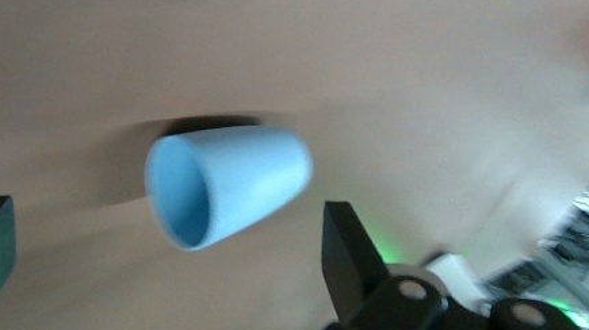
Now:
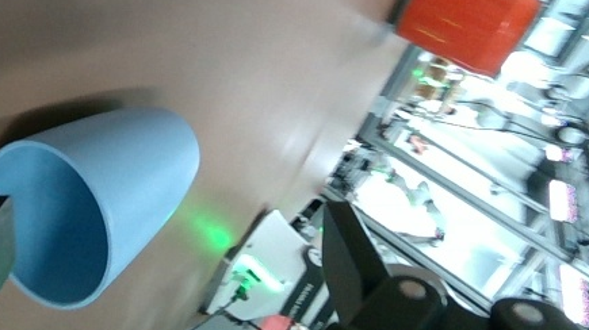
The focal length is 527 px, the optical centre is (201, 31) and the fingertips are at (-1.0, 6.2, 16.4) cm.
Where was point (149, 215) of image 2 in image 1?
[249, 203]
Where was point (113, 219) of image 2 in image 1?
[215, 198]
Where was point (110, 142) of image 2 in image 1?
[231, 146]
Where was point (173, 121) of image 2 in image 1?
[288, 139]
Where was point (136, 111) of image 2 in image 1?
[265, 128]
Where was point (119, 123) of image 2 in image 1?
[244, 134]
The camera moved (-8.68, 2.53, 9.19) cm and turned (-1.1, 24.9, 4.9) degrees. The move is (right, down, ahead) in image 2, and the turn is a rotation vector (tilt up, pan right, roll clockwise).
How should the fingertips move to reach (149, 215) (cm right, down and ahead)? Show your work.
In image 1: (249, 203)
Lens distortion: small
Without the rotation = (249, 203) rotated by (1.1, -24.9, -4.9) degrees = (28, 205)
Parallax in x = 28 - 149 = -121 px
Pixels from centre = 28 - 201 = -173 px
Depth = (focal length * move right - pixels from centre * move ahead) / parallax = (527 * (-8.68) - (-173) * 9.19) / (-121) = (-4574.36 - (-1589.87)) / (-121) = -2984.49 / (-121) = 24.7 cm
Right of the camera = (x - centre x) * depth / focal length = (149 - 201) * 24.7 / 527 = -2.4 cm
Down from the camera = (y - centre y) * depth / focal length = (215 - 31) * 24.7 / 527 = 8.6 cm
From the fingertips = (right, down, depth) - fingertips = (-2.4, 8.6, 24.7) - (-1.0, 6.2, 16.4) = (-1.4, 2.4, 8.3) cm
Between the fingers? no
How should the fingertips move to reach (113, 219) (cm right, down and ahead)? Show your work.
In image 1: (215, 198)
Lens distortion: small
Without the rotation = (215, 198) rotated by (1.1, -24.9, -4.9) degrees = (-10, 208)
Parallax in x = -10 - 113 = -123 px
Pixels from centre = -10 - 201 = -211 px
Depth = (focal length * move right - pixels from centre * move ahead) / parallax = (527 * (-8.68) - (-211) * 9.19) / (-123) = (-4574.36 - (-1939.09)) / (-123) = -2635.27 / (-123) = 21.4 cm
Right of the camera = (x - centre x) * depth / focal length = (113 - 201) * 21.4 / 527 = -3.6 cm
Down from the camera = (y - centre y) * depth / focal length = (219 - 31) * 21.4 / 527 = 7.6 cm
From the fingertips = (right, down, depth) - fingertips = (-3.6, 7.6, 21.4) - (-1.0, 6.2, 16.4) = (-2.6, 1.4, 5.0) cm
Between the fingers? no
